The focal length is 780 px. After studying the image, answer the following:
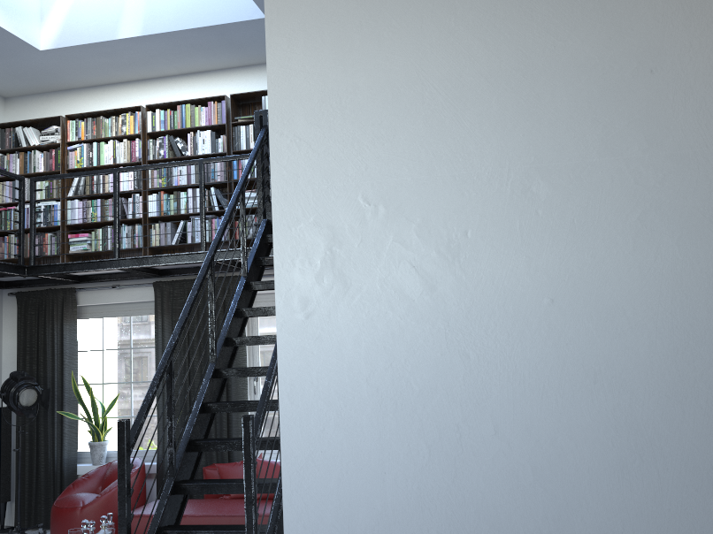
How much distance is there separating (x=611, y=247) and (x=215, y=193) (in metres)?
5.51

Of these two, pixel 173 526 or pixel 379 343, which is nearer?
pixel 379 343

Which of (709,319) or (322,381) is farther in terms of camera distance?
(322,381)

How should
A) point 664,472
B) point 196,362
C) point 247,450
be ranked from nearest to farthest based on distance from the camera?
point 664,472
point 247,450
point 196,362

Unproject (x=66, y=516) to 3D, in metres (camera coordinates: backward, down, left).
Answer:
(-6.81, 2.15, 2.50)

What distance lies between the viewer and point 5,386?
23.9 feet

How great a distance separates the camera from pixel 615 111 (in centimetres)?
260

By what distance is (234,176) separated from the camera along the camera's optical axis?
24.7 feet

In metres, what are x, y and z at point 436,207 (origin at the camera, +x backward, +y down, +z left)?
(-2.70, -0.21, -0.28)

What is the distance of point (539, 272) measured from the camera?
103 inches

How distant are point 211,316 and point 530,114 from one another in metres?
2.36

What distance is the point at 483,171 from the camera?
268 centimetres

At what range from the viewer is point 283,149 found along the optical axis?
9.31 feet

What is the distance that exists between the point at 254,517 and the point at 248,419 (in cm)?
39

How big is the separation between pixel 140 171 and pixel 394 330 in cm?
569

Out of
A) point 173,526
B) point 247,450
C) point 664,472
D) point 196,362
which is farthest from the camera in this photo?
point 196,362

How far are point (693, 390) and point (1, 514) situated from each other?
287 inches

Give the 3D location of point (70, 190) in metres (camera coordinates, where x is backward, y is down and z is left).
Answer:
(-7.92, -0.78, 2.91)

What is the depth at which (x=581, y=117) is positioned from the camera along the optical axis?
8.62ft

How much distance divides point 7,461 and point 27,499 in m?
0.43

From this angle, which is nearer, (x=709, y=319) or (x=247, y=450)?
(x=709, y=319)

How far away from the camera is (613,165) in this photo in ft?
8.50

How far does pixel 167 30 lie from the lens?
698 cm
